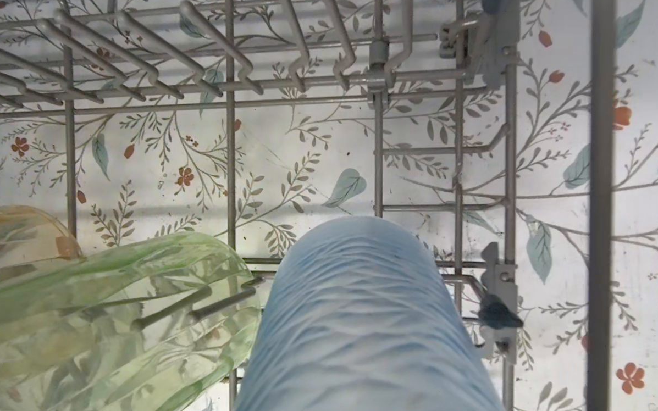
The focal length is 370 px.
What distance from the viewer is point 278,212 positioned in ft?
0.86

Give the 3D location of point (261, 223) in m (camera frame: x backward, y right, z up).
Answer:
(-0.264, -0.045, -0.013)

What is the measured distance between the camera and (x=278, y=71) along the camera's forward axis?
266 millimetres

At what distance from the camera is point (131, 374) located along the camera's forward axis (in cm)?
13.2

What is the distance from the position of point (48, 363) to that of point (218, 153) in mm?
181

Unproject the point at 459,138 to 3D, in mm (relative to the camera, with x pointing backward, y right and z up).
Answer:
(-227, 83, 39)

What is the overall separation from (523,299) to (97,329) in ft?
0.71

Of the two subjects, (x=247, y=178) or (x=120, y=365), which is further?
(x=247, y=178)

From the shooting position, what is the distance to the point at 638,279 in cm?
20.0

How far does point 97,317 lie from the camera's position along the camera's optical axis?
0.13m

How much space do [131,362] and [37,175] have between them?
24.5cm

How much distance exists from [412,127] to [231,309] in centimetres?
15.0

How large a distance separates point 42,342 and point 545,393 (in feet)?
0.81

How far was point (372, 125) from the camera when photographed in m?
0.25

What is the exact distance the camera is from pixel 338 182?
25.2cm

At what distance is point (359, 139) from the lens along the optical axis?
25.0 centimetres

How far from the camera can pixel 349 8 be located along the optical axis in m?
0.26

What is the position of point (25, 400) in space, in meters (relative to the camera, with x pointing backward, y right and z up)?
(-0.103, -0.078, -0.048)

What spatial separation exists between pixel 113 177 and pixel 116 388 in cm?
20.4

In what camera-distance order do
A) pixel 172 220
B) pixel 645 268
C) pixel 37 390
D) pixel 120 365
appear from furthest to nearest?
pixel 172 220
pixel 645 268
pixel 120 365
pixel 37 390

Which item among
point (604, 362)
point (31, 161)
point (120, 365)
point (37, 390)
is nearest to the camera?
point (604, 362)

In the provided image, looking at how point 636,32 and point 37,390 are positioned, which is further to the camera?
point 636,32

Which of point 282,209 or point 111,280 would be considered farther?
point 282,209
